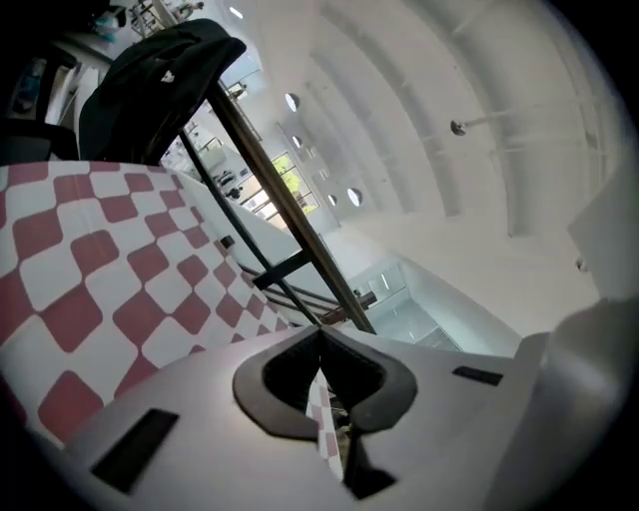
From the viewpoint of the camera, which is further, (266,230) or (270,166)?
(266,230)

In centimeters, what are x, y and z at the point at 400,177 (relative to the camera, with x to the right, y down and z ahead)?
(218.2, -204.9, 347.0)

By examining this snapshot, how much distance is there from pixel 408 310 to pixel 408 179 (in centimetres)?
352.2

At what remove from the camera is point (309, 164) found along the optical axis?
6081 millimetres

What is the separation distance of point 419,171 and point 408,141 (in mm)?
712

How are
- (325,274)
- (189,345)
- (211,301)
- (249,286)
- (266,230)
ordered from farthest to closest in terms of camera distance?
(266,230), (325,274), (249,286), (211,301), (189,345)

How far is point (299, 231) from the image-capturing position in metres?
0.533

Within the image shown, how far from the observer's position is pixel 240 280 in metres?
0.454

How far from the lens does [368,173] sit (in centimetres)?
455.8

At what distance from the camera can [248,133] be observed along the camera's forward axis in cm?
40.8

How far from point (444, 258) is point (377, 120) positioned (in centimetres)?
350.8

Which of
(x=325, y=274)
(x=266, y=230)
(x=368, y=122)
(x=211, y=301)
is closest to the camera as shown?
(x=211, y=301)

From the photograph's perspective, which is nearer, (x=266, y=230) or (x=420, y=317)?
(x=266, y=230)

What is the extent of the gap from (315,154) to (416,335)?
746.1 centimetres

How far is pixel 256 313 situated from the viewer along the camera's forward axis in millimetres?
437

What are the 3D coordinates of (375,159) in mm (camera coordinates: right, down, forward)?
(1681, -2797, 3858)

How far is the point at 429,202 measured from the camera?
3.052 m

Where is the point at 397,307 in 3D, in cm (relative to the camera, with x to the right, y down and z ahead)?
(231.5, 157.7, 398.7)

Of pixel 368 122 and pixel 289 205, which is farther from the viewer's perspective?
pixel 368 122

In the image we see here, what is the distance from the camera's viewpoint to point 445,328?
2725 mm

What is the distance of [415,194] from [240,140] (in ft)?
13.718

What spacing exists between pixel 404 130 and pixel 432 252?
2621 millimetres

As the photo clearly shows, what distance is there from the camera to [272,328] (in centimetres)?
46.5
